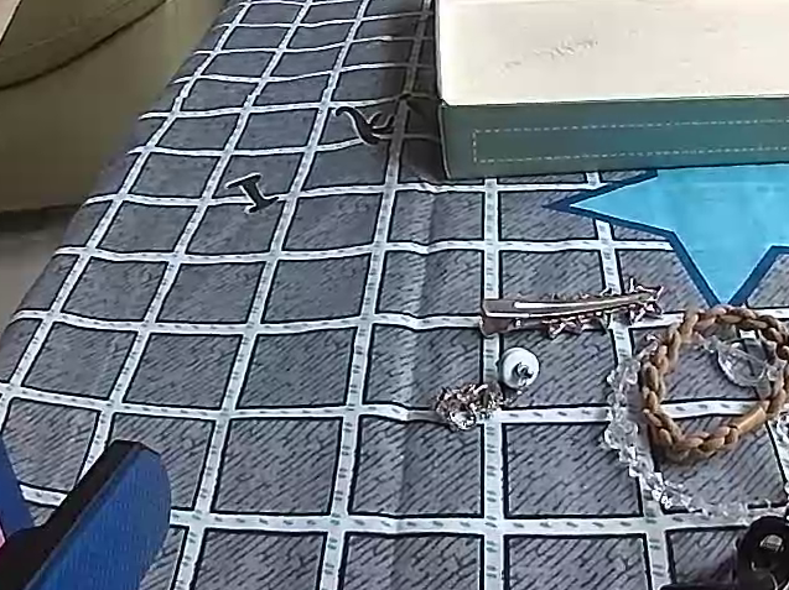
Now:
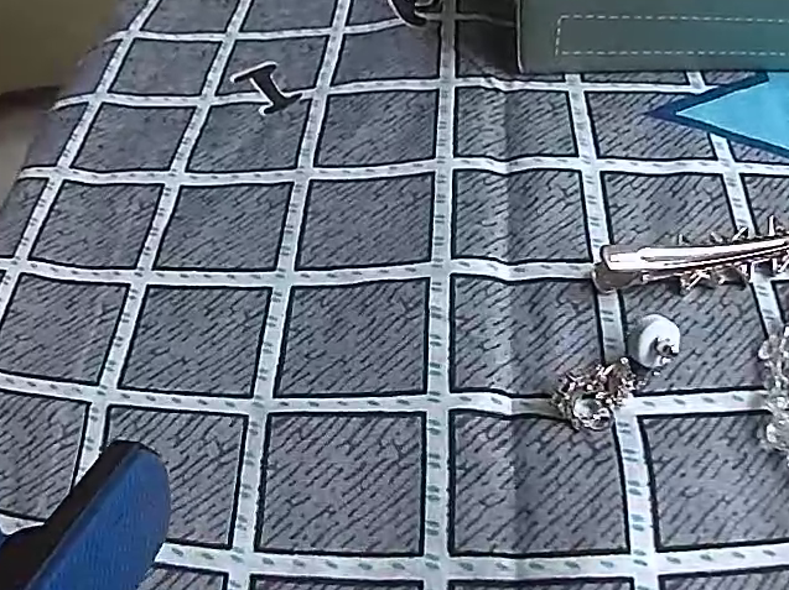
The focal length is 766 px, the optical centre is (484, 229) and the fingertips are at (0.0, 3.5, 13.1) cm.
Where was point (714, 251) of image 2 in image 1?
[577, 305]
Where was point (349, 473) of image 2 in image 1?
[283, 459]
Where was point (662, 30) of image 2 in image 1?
[564, 138]
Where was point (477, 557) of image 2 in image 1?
[368, 516]
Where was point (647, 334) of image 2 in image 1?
[509, 361]
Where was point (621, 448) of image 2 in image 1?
[484, 444]
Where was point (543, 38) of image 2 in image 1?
[463, 151]
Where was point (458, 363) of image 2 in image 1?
[371, 384]
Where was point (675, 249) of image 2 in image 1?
[545, 303]
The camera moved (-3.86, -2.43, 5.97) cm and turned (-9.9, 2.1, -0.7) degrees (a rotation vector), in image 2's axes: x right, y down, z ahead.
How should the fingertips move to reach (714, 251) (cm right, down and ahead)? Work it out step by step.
Match in image 1: (577, 305)
Lens distortion: small
Without the rotation = (577, 305) rotated by (9.9, -2.1, 0.7) degrees = (548, 173)
Disparity in x = 548 - 714 = -166 px
Pixels from centre = 548 - 484 = 64 px
Depth = (focal length * move right - pixels from centre * move ahead) / disparity = (766 * (-3.86) - 64 * 5.97) / (-166) = (-2956.76 - 382.08) / (-166) = -3338.84 / (-166) = 20.1 cm
Right of the camera ~ 6.2 cm
Down from the camera ~ 0.6 cm
From the fingertips = (right, down, depth) - fingertips = (6.2, 0.6, 20.1) - (0.0, 3.5, 13.1) = (6.2, -2.9, 7.0) cm
Would closing now pinch that exact spot? no
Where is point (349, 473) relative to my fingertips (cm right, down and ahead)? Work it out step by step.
Match in image 1: (283, 459)
Lens distortion: large, but it has little effect on this depth
Without the rotation = (283, 459) rotated by (9.9, -2.1, 0.7) degrees = (258, 320)
Disparity in y = 320 - 473 = -153 px
Pixels from centre = 320 - 229 = 91 px
Depth = (focal length * move down - pixels from centre * move ahead) / disparity = (766 * (-2.43) - 91 * 5.97) / (-153) = (-1861.38 - 543.27) / (-153) = -2404.65 / (-153) = 15.7 cm
Right of the camera ~ -2.9 cm
Down from the camera ~ 5.2 cm
From the fingertips = (right, down, depth) - fingertips = (-2.9, 5.2, 15.7) - (0.0, 3.5, 13.1) = (-2.9, 1.7, 2.6) cm
Would closing now pinch that exact spot? no
